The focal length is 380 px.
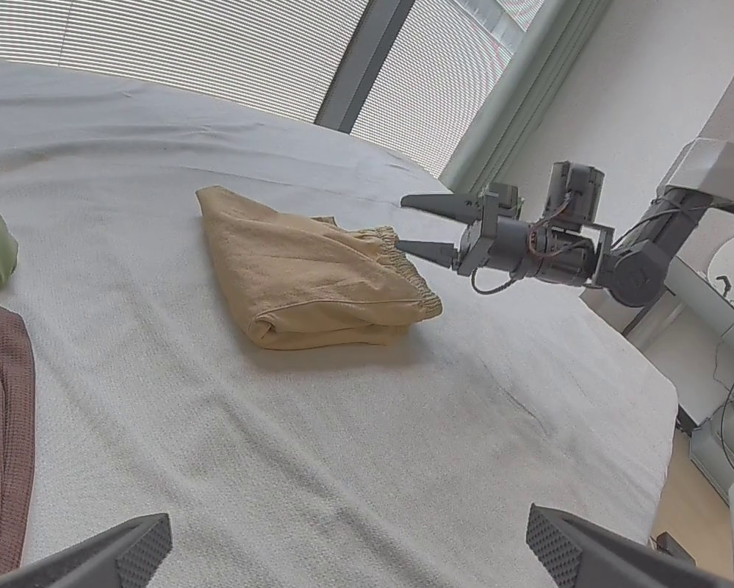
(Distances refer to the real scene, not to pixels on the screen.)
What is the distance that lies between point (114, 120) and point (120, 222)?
0.368m

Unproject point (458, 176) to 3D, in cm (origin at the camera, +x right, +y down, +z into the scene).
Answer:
(47.7, -61.0, 193.0)

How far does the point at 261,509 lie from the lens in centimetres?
21.3

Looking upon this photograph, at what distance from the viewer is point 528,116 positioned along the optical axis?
1853 millimetres

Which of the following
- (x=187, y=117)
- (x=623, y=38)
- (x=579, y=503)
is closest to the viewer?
(x=579, y=503)

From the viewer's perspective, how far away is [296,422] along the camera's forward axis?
285 mm

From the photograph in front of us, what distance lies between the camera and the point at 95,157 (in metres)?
0.437

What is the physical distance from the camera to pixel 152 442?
21.2 centimetres

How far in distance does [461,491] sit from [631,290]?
0.843 ft

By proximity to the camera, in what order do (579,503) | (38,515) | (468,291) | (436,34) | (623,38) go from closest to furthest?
(38,515)
(579,503)
(468,291)
(436,34)
(623,38)

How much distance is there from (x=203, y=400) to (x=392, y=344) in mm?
232

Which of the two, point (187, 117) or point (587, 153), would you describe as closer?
point (187, 117)

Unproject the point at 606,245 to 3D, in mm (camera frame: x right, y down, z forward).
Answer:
(248, -53, 360)

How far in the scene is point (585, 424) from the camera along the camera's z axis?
504mm

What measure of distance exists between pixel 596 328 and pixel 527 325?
0.425 metres

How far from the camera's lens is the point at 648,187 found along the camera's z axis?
5.447 ft

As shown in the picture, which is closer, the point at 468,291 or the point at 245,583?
the point at 245,583

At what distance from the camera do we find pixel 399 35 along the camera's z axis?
136.9 centimetres

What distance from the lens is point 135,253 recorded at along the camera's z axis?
340 millimetres

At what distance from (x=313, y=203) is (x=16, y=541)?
61.0 centimetres

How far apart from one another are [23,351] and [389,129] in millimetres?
1680

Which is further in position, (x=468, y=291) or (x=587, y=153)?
(x=587, y=153)

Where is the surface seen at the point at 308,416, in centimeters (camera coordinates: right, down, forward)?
(-4.7, 9.9, 29.6)
